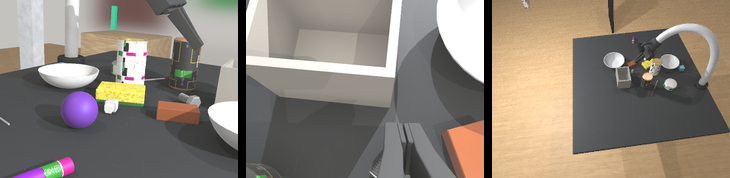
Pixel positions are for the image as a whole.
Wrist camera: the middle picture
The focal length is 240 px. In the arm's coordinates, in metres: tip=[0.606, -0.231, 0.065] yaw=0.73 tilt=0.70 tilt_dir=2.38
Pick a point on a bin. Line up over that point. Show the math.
Bin: pixel (322, 41)
Spot straight below the gripper: (391, 150)
Offset right in the picture ≈ -0.076 m
Offset up in the picture ≈ 0.119 m
Picture right, in the arm's axes = (cos(yaw), sin(yaw)) = (cos(0.73), sin(0.73)) = (0.745, 0.667)
Picture up, in the arm's axes = (-sin(yaw), cos(yaw)) = (-0.667, 0.745)
Move = offset right × picture right + offset up × picture up = -0.076 × (0.745, 0.667) + 0.119 × (-0.667, 0.745) = (-0.136, 0.038) m
Goal = tip + move = (0.606, -0.231) + (-0.136, 0.038) = (0.470, -0.193) m
Length of the move = √((-0.136)² + 0.038²) = 0.141 m
Lined up already (within 0.02 m)? 0.141 ≥ 0.02, so no
